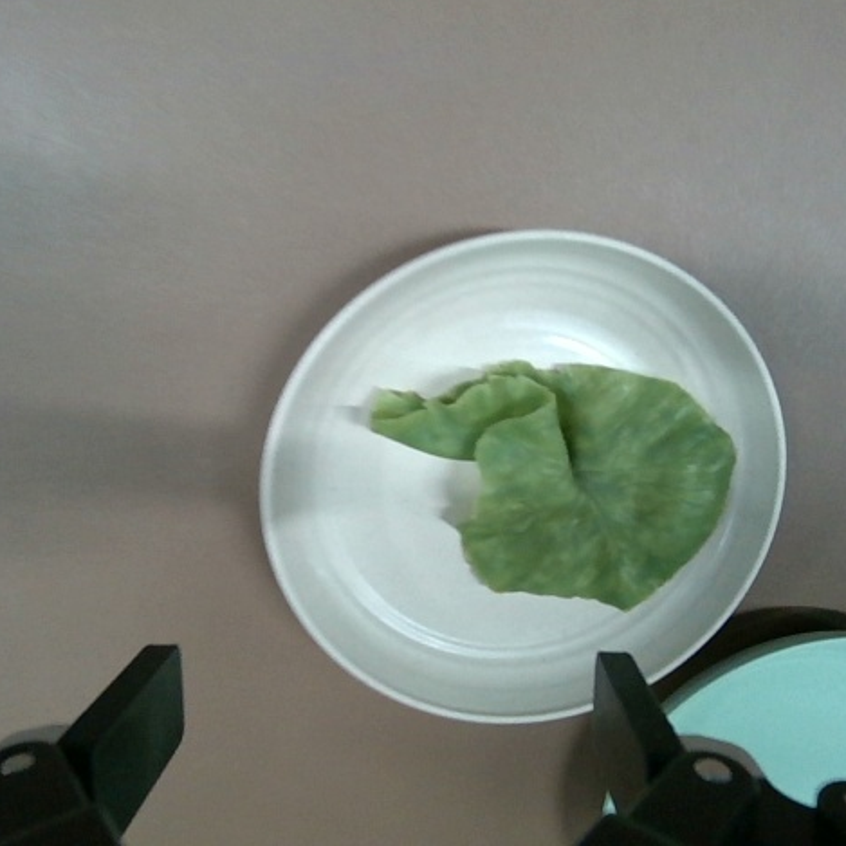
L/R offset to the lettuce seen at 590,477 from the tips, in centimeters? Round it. Something like 7 cm right.
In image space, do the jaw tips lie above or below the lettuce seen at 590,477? In the camera image, the jaw tips are below the lettuce seen at 590,477.
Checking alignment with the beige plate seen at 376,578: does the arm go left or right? Left, as far as I can tell.
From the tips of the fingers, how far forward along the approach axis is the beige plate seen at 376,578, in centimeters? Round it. 12 cm forward.
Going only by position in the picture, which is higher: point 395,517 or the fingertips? In the picture, point 395,517 appears higher than the fingertips.
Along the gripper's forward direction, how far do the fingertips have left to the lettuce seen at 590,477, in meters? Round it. It's 0.11 m.
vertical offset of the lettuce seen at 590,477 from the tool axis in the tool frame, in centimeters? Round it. Move 3 cm up.
